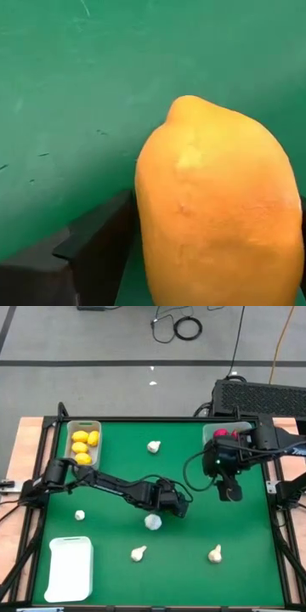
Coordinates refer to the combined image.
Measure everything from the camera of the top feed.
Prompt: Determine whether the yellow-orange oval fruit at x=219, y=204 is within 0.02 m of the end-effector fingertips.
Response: no

